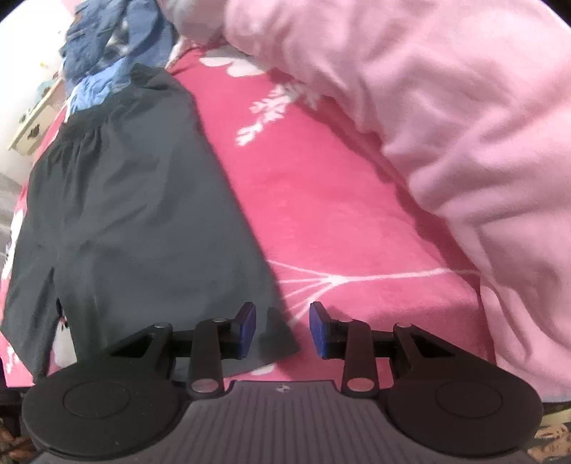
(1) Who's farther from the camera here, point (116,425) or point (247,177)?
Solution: Point (247,177) is further away.
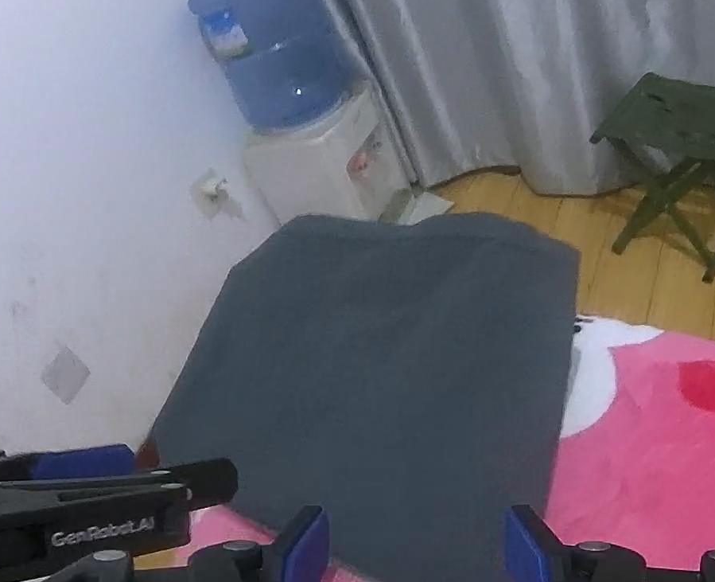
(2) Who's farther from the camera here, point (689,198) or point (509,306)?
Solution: Point (689,198) is further away.
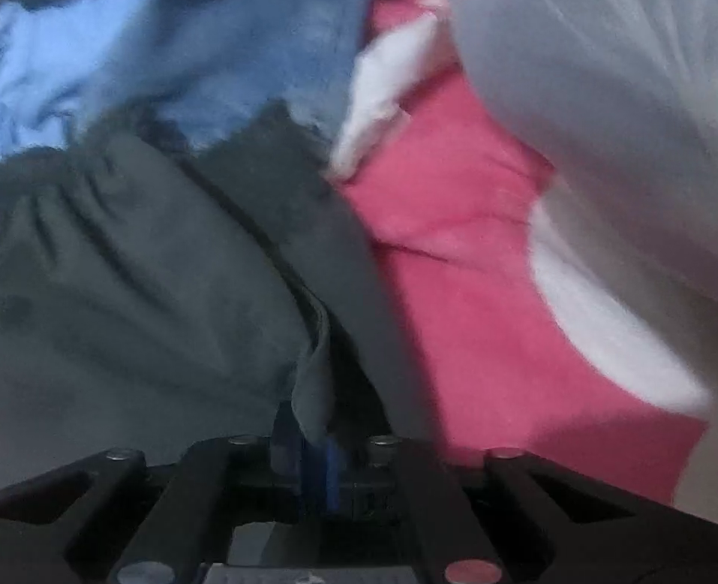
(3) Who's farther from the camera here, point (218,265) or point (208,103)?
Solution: Point (208,103) is further away.
